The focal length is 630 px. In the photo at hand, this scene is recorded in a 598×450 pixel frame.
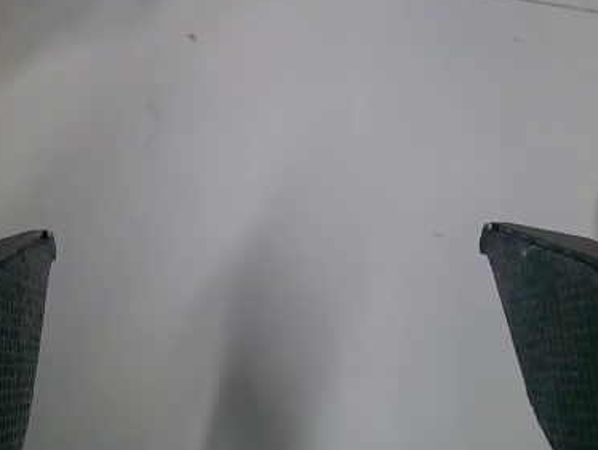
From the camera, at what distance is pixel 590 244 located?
0.287 feet

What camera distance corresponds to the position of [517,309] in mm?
98

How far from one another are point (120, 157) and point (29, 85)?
0.06 metres

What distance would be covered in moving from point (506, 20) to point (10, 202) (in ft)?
0.71

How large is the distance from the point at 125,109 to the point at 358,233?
0.09 meters

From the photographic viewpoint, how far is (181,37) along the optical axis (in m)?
0.25

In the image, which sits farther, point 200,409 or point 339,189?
point 339,189

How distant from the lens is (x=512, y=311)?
0.326 feet

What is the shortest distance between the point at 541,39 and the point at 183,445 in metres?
0.22

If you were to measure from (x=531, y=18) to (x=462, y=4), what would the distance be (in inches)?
1.15

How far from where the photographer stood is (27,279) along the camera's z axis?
8.5cm

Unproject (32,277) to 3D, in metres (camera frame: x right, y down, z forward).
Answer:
(-0.038, 0.008, 0.087)

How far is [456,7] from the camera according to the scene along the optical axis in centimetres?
28.6

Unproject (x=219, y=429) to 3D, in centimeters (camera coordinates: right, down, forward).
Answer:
(-1.8, 4.6, 14.1)

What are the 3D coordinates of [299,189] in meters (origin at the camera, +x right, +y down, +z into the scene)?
(0.000, -0.011, 0.196)

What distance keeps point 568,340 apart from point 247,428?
0.263ft

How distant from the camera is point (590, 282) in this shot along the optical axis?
0.08 m

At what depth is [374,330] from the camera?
6.41 inches

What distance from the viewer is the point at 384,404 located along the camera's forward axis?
0.15 metres
